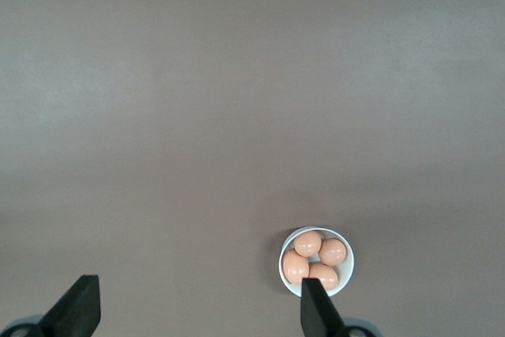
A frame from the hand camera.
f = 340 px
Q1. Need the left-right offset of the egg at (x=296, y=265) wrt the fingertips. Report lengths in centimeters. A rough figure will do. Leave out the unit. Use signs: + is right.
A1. 12

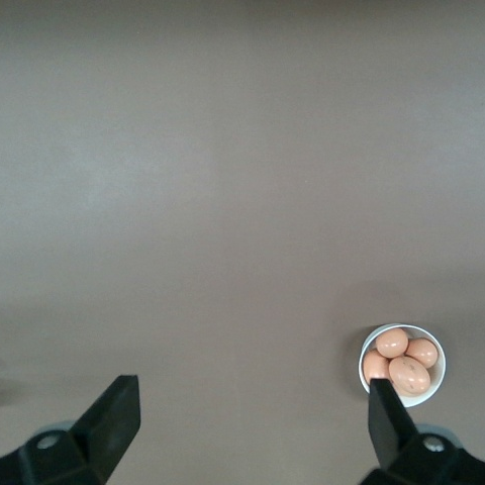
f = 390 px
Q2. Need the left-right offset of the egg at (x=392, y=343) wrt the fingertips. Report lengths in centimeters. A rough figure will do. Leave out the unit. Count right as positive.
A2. 16

